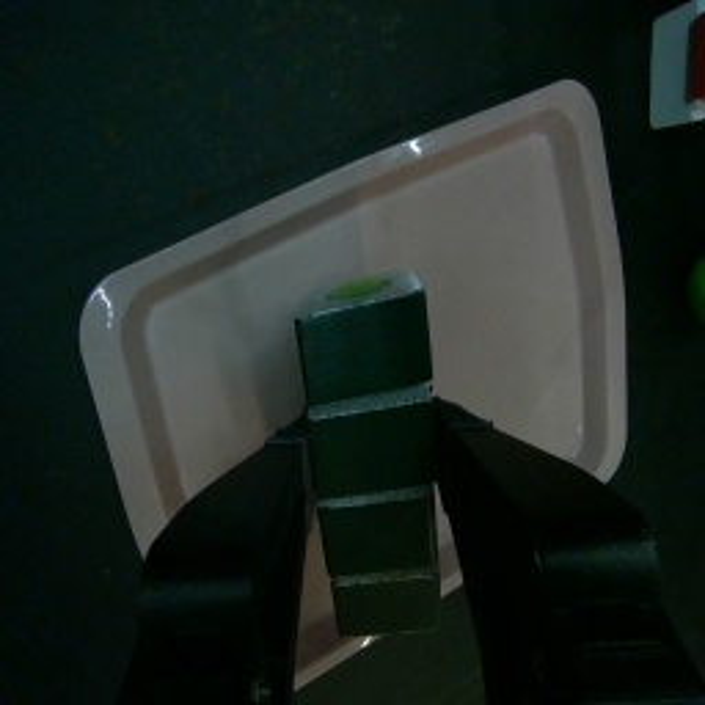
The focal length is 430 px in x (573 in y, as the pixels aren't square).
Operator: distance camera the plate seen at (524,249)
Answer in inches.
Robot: approx. 8 in
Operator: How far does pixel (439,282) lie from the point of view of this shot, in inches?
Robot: approx. 7 in
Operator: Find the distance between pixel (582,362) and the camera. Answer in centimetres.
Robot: approx. 21 cm
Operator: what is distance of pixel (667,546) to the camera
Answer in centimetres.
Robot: approx. 25 cm
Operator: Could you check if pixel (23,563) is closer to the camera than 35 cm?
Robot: yes
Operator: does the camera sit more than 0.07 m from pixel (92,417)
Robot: yes
